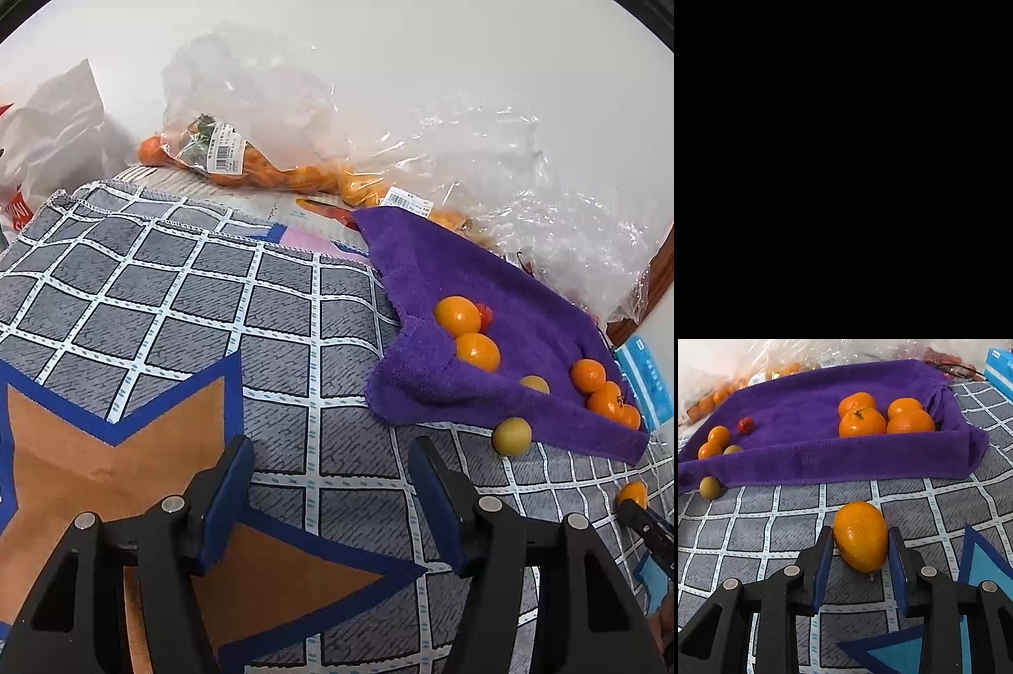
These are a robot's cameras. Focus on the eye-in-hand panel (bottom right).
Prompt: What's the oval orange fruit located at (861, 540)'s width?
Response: Edge to edge, the oval orange fruit located at (861, 540) spans 30 mm.

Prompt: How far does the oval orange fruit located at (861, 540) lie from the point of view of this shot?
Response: The oval orange fruit located at (861, 540) sits 103 mm from the camera.

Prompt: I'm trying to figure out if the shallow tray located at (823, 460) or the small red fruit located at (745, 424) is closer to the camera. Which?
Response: The shallow tray located at (823, 460) and the small red fruit located at (745, 424) differ in depth, and the closer of them is the shallow tray.

